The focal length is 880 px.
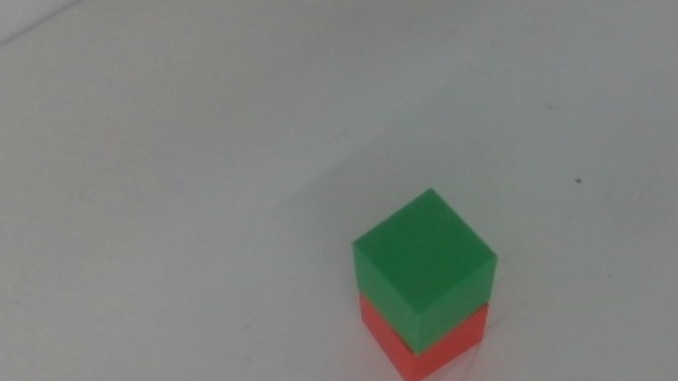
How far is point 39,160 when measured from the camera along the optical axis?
61.0cm

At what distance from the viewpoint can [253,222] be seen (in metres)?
0.568

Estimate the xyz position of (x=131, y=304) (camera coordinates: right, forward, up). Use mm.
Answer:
(-122, 540, -68)

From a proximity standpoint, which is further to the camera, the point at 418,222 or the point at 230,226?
the point at 230,226

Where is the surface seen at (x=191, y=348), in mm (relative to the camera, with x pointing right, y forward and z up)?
(-84, 519, -92)

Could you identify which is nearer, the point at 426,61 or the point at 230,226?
the point at 230,226

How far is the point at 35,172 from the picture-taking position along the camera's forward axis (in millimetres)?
605

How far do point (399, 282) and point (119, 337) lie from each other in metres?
0.201

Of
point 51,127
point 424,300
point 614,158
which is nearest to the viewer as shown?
point 424,300

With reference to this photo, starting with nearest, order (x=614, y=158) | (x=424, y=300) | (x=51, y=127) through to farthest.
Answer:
(x=424, y=300), (x=614, y=158), (x=51, y=127)

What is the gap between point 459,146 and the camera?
0.590 m

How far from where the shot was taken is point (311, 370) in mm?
504

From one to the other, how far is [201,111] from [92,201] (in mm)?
96

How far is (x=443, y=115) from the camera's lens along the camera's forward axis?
1.998ft

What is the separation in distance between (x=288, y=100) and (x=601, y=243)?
0.789ft

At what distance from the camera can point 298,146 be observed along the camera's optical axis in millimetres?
605

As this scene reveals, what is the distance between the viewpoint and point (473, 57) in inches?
25.03

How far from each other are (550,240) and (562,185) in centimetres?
4.3

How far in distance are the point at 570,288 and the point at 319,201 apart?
0.171m

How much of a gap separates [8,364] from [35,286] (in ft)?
0.165

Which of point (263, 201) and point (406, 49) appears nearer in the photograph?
point (263, 201)

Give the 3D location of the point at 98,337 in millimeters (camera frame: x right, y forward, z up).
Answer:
(-139, 529, -86)

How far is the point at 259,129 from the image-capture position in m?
0.616
